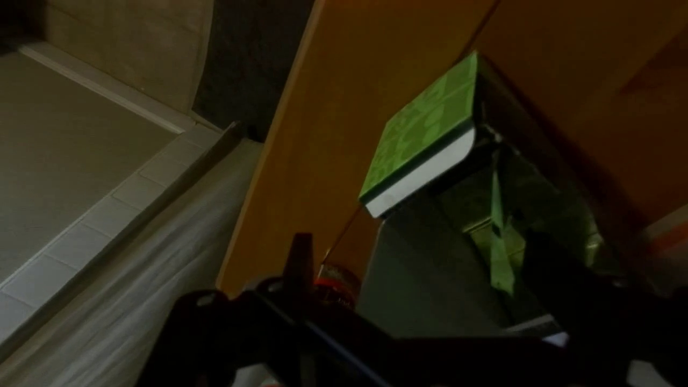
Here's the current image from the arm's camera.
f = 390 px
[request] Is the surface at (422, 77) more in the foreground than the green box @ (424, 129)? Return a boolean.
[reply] false
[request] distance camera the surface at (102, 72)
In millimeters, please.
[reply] 1291 mm
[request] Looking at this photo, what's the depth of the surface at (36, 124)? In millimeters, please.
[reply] 1064 mm
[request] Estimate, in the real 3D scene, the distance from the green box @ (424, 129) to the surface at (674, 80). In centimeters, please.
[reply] 13.8 cm
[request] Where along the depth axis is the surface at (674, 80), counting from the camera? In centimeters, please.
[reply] 20.3 cm
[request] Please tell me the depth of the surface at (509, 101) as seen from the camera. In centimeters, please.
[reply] 19.9 cm
